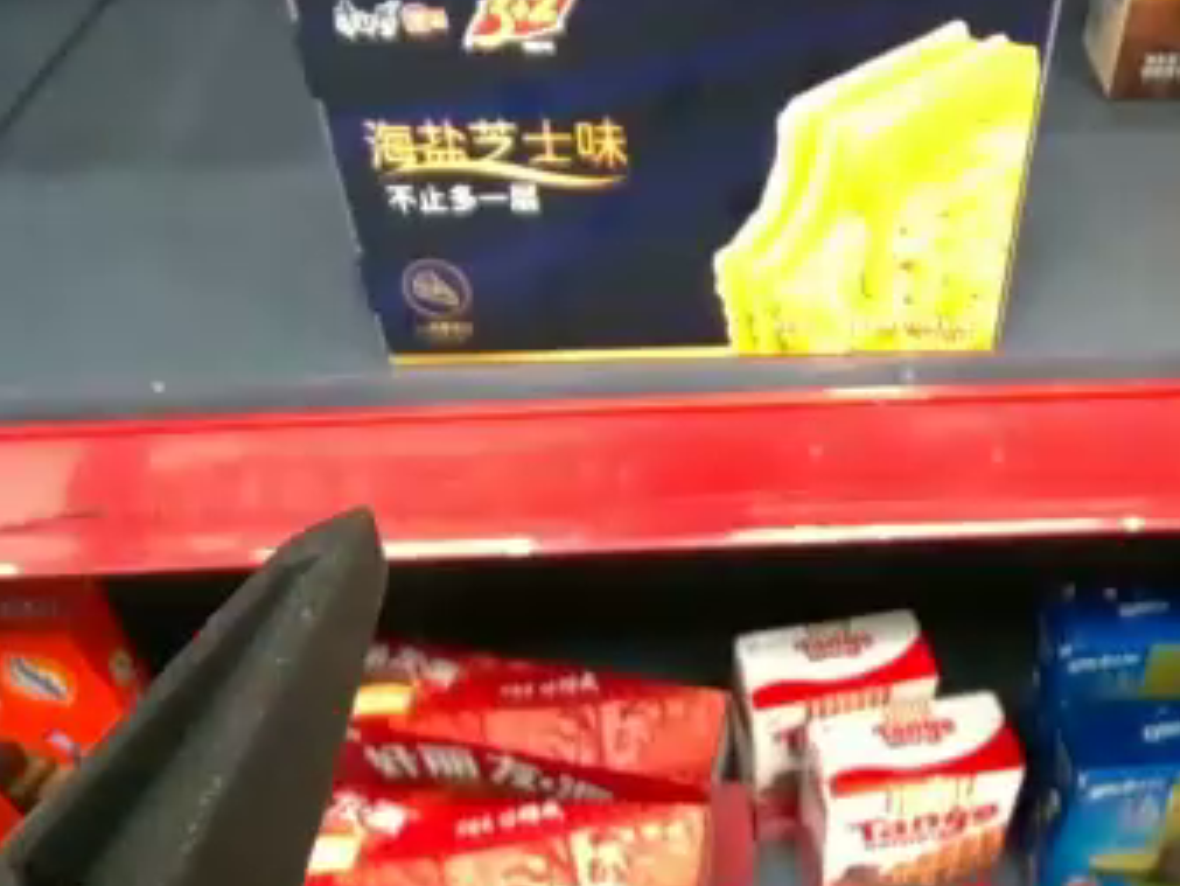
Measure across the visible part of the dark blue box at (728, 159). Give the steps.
Real span ≈ 16.5 cm
Opposite edges: (337, 159), (1027, 159)
Span in the image = 1027 − 337 = 690 px
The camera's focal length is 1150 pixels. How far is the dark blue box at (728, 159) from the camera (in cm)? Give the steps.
Distance = focal length × real span / span in the image = 1150 × 16.5 / 690 = 27.5 cm
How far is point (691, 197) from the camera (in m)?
0.279
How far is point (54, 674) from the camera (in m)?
0.564
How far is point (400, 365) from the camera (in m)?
0.307
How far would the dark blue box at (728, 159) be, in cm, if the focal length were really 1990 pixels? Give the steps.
Distance = focal length × real span / span in the image = 1990 × 16.5 / 690 = 47.6 cm
